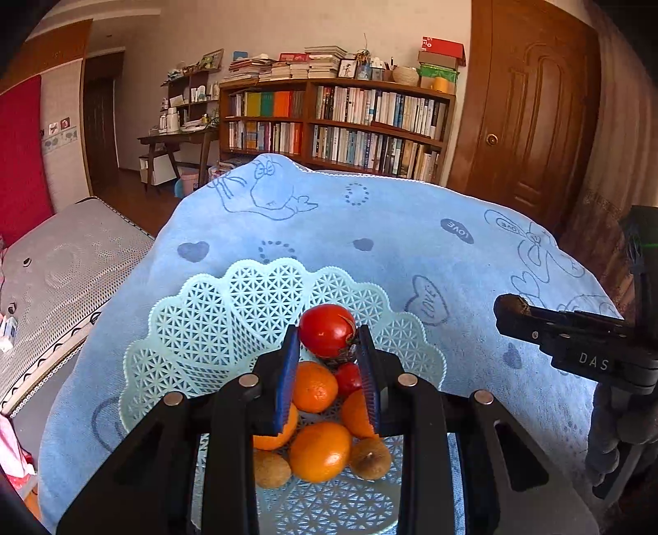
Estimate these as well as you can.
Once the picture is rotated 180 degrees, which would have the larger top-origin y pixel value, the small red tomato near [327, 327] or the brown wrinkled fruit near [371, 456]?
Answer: The small red tomato
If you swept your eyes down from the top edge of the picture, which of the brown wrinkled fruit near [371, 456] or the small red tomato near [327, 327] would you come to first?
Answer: The small red tomato
